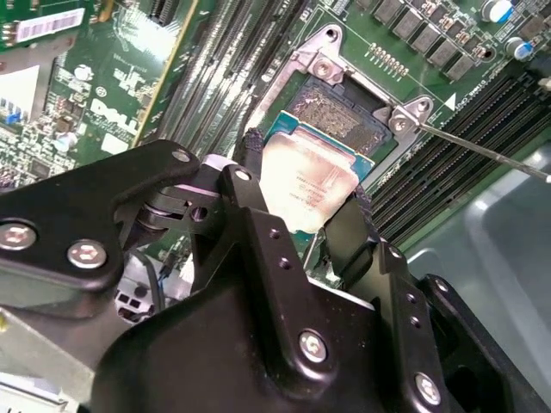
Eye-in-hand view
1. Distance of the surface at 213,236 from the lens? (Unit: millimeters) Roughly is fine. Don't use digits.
one hundred eleven millimetres
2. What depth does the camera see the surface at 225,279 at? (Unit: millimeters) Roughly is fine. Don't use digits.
seventy-eight millimetres
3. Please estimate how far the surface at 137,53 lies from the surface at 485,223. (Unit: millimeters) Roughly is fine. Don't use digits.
one hundred ninety-nine millimetres
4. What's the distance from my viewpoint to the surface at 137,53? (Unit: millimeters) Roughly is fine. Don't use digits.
one hundred sixty-four millimetres
